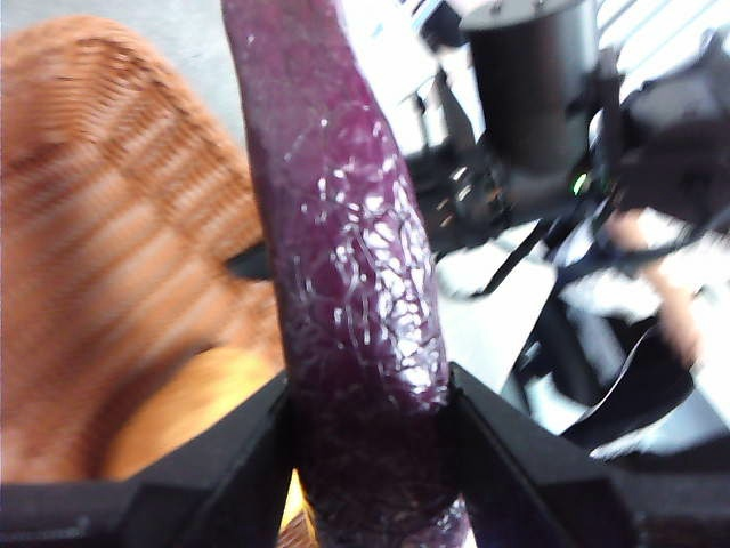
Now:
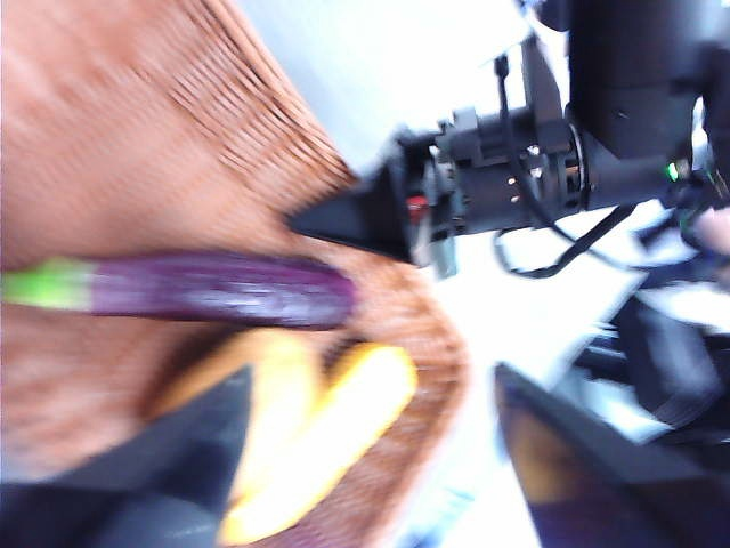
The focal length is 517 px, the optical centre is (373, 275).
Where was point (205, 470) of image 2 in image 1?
on the gripper
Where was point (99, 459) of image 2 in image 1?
on the gripper
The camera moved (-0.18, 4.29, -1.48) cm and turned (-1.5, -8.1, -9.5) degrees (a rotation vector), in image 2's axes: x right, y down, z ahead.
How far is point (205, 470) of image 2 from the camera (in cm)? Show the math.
In image 1: it moves with the camera, so can't triangulate
Depth by eye ~ 8.0 cm
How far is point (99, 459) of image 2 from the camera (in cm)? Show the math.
In image 1: it moves with the camera, so can't triangulate
Depth by eye ~ 6.6 cm
